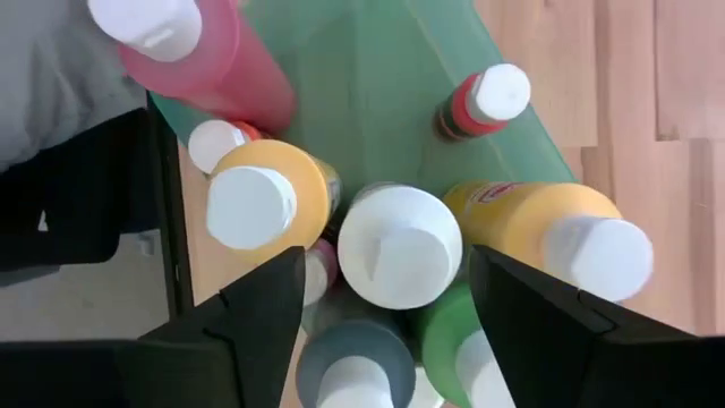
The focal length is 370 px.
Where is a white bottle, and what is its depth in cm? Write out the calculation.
Location: (401, 241)
Opposite edges: (373, 301), (427, 193)
Apparent size = sqrt((427 - 373)^2 + (301 - 193)^2) = 121 px
Actual size: about 4.3 cm
Distance from the camera = focal length * actual size / apparent size = 370 * 4.3 / 121 = 13.1 cm
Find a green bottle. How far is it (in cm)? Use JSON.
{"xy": [457, 353], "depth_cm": 14.3}
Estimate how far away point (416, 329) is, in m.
0.162
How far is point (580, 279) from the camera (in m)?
0.119
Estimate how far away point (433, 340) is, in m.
0.148
